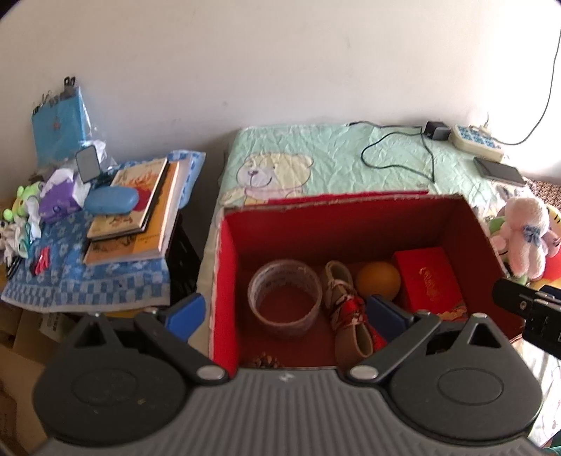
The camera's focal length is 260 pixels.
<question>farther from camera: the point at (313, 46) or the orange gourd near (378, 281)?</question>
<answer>point at (313, 46)</answer>
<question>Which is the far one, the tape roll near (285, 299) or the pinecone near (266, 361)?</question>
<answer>tape roll</answer>
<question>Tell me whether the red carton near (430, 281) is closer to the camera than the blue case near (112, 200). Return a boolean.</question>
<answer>True</answer>
